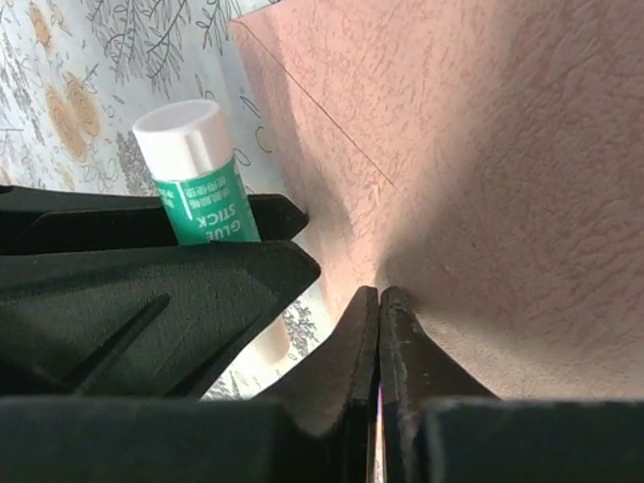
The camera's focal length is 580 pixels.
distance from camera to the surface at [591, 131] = 8.7 cm
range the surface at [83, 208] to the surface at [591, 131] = 12.4 cm
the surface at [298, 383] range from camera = 8.5 cm
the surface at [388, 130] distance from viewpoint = 12.2 cm
